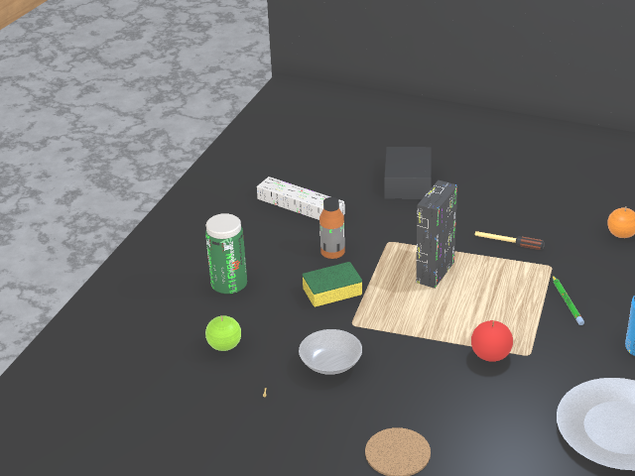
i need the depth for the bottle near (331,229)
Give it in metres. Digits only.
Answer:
2.27
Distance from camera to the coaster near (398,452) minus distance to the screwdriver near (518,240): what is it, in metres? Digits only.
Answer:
-0.43
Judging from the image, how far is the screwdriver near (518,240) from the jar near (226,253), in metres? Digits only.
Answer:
0.58
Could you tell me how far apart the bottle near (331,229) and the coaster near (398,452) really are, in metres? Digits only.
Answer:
0.54
